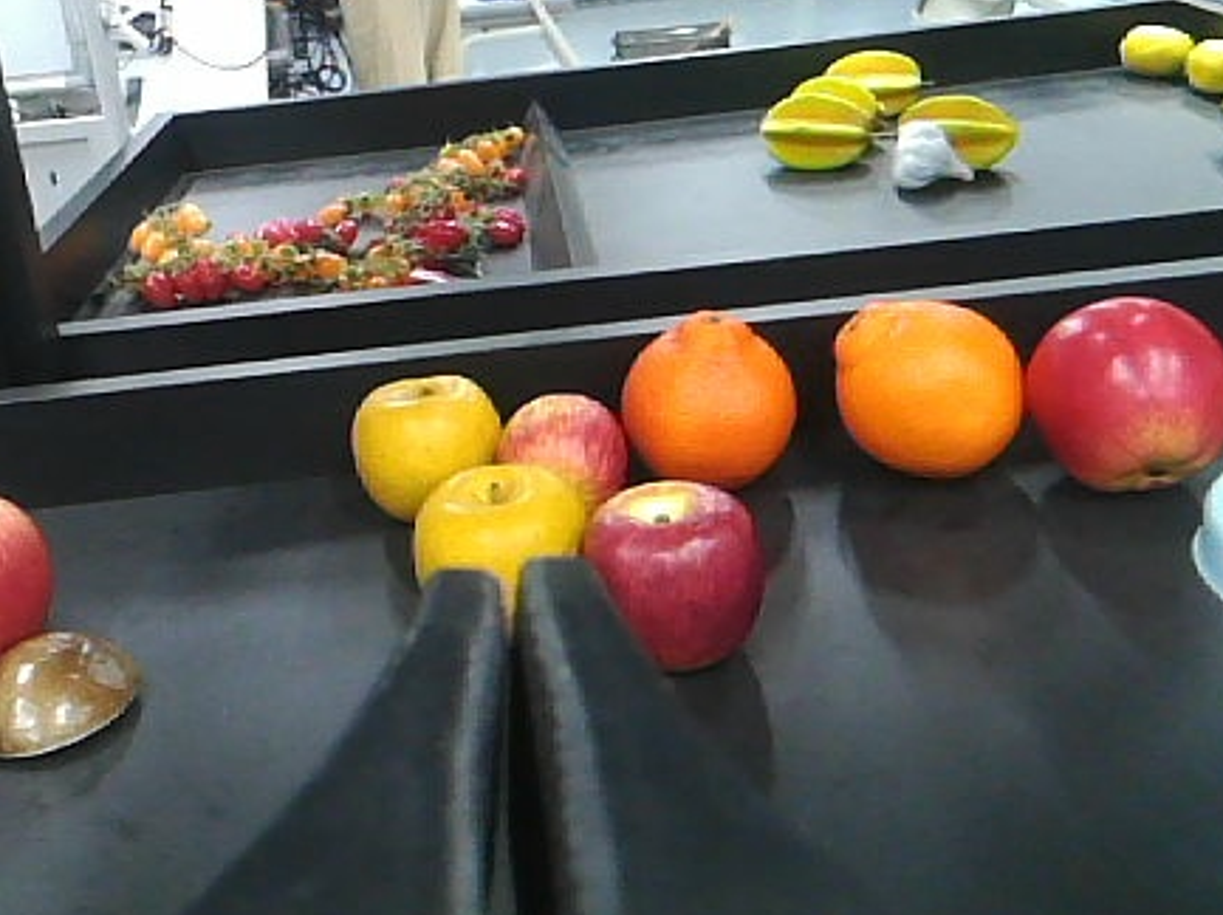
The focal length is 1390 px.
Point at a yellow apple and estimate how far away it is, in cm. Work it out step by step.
Pixel: (498, 523)
Endpoints: (422, 505), (576, 553)
Size in the image = sqrt((576 - 422)^2 + (553 - 505)^2) = 161 px
True size ≈ 7.6 cm
Distance = focal length * true size / size in the image = 1390 * 7.6 / 161 = 65.6 cm
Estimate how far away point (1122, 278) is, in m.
0.813
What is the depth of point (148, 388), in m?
0.815
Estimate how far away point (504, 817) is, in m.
0.103
